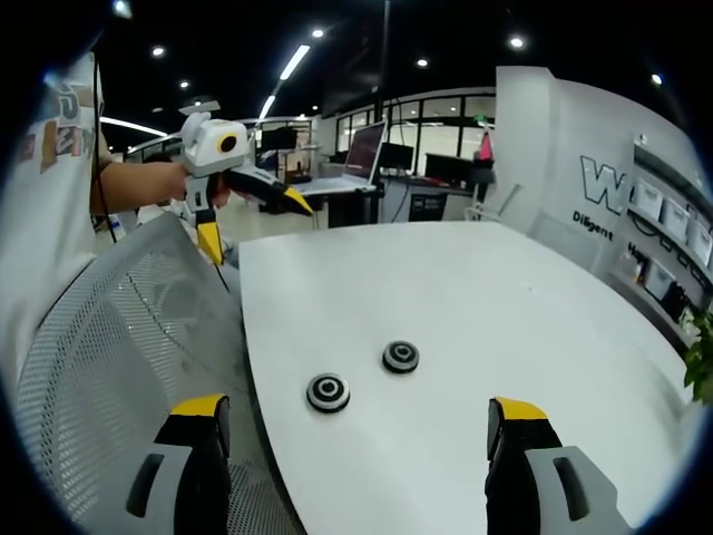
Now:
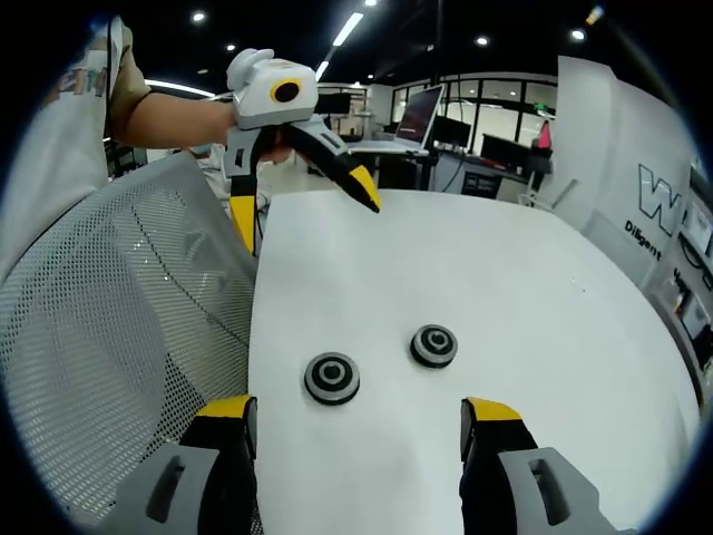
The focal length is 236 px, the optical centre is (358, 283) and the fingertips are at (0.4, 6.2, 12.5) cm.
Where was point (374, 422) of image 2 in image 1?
[366, 424]
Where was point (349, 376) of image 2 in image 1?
[341, 388]
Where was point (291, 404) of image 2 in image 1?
[297, 414]
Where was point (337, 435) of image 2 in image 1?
[339, 434]
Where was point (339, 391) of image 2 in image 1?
[335, 401]
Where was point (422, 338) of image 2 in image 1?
[391, 352]
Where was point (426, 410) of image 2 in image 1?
[404, 406]
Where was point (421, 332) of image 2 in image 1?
[389, 348]
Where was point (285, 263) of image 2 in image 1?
[265, 302]
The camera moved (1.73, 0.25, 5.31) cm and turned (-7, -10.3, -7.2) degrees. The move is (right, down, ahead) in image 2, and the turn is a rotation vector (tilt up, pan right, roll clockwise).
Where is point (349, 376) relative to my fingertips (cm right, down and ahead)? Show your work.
Match in image 1: (341, 388)
Lens distortion: too large to triangulate
Depth by eye ≈ 16.9 cm
Right of the camera ≈ -0.7 cm
Down from the camera ≈ 7.0 cm
From the fingertips = (right, down, depth) − fingertips = (-0.7, 7.0, 16.9) − (0.4, 6.2, 12.5) = (-1.1, 0.8, 4.4) cm
Would closing now pinch that exact spot? no
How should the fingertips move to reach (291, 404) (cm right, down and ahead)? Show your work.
Match in image 1: (297, 414)
Lens distortion: too large to triangulate
Depth by eye ≈ 16.2 cm
Right of the camera ≈ -5.3 cm
Down from the camera ≈ 9.4 cm
From the fingertips = (right, down, depth) − fingertips = (-5.3, 9.4, 16.2) − (0.4, 6.2, 12.5) = (-5.7, 3.2, 3.7) cm
Would closing now pinch that exact spot? no
